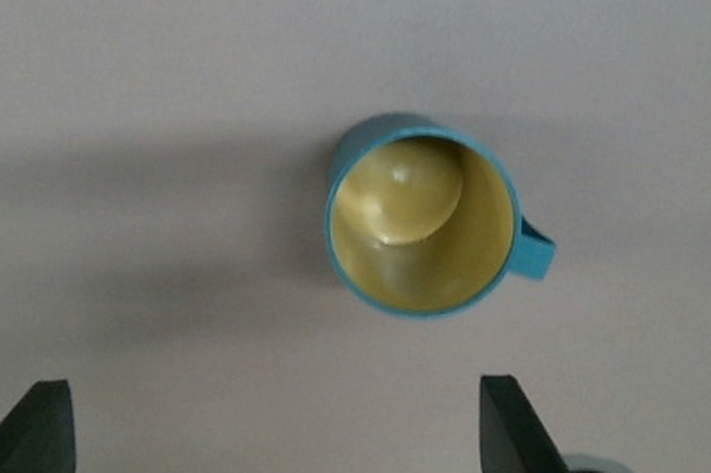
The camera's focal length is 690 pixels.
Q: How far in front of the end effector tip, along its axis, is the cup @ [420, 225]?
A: 21.5 cm
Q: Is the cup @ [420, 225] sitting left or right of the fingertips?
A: Right
